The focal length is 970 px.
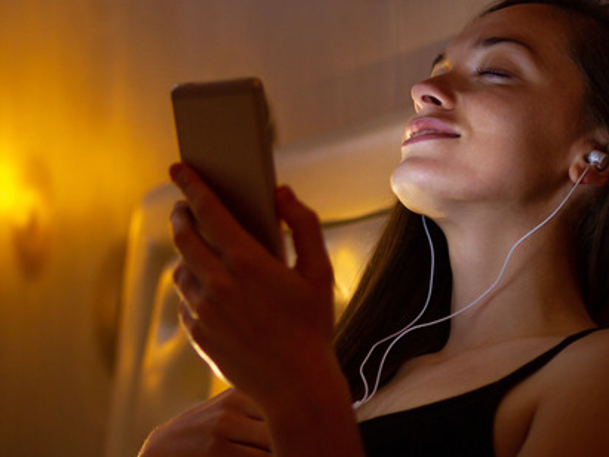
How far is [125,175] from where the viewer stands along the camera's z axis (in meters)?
2.25

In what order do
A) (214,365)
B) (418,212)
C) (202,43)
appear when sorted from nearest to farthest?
(214,365) → (418,212) → (202,43)

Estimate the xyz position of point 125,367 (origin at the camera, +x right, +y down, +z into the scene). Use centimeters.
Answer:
(-33, 25, 174)

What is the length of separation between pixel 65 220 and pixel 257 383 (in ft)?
5.95

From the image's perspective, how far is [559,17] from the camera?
1192 mm

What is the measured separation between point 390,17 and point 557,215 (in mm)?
640

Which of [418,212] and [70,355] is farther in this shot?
[70,355]

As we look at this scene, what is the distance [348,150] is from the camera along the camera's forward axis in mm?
1446

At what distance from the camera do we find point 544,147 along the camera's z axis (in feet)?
3.68

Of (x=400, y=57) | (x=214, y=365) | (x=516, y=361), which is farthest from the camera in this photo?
(x=400, y=57)

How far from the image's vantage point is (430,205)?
1.14 metres

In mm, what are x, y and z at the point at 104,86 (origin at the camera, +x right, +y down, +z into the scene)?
(-489, -347, 2343)

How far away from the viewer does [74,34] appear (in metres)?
2.45

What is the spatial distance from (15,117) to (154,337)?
122 centimetres

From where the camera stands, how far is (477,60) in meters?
1.19

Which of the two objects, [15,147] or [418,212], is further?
[15,147]

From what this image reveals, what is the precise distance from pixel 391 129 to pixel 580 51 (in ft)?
0.98

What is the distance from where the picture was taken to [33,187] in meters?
2.56

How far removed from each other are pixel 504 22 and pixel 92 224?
139 cm

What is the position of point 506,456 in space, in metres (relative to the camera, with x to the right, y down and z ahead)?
(0.19, 0.22, 0.94)

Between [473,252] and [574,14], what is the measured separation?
310mm

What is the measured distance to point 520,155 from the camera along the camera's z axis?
1.11m
